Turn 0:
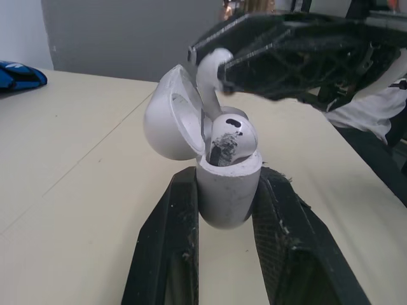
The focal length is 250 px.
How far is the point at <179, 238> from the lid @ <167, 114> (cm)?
They're about 3.3 cm apart.
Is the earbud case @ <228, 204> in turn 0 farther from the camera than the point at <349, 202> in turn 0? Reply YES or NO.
NO
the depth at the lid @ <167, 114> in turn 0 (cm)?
Somewhere near 6.9 cm.
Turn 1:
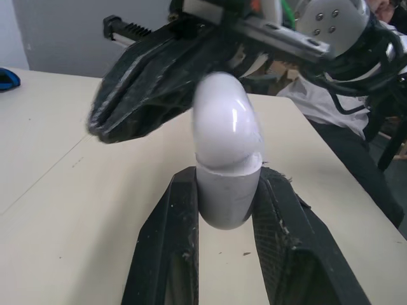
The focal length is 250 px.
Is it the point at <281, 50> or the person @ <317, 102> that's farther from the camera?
The person @ <317, 102> is deeper.
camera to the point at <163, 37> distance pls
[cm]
Roughly 10.0 cm.
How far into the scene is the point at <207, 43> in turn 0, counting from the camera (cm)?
Depth: 8.7 cm.
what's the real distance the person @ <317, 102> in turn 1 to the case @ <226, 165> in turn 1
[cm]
About 98.6 cm apart.
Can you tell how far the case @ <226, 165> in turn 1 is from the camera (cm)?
Looks like 6.9 cm.
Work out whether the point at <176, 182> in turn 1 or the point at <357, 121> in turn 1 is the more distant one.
The point at <357, 121> in turn 1, it's more distant.
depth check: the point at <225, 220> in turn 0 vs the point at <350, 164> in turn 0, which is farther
The point at <350, 164> in turn 0, it's more distant.
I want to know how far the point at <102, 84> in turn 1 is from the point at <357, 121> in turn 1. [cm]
Somewhere around 106.0 cm.
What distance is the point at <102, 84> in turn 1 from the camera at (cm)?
8.4 cm from the camera.
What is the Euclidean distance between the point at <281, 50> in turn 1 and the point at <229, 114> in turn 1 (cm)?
I'd say 5.4 cm.
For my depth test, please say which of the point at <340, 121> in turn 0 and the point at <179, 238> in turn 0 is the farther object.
The farther one is the point at <340, 121> in turn 0.
